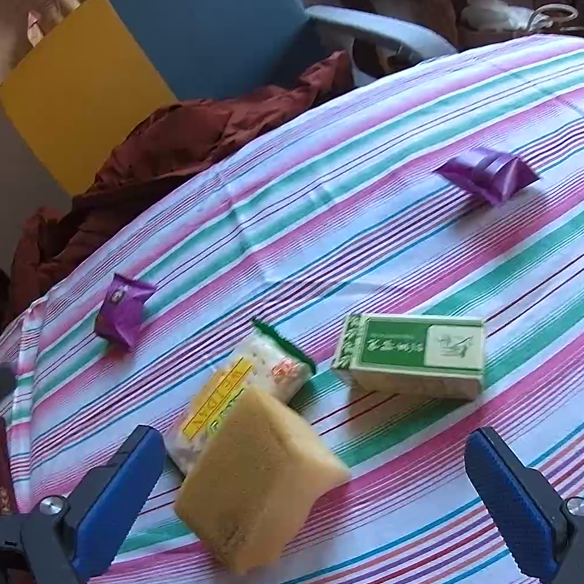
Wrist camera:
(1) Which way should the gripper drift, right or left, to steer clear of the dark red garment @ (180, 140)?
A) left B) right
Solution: B
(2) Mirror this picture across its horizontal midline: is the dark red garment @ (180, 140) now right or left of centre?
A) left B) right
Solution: A
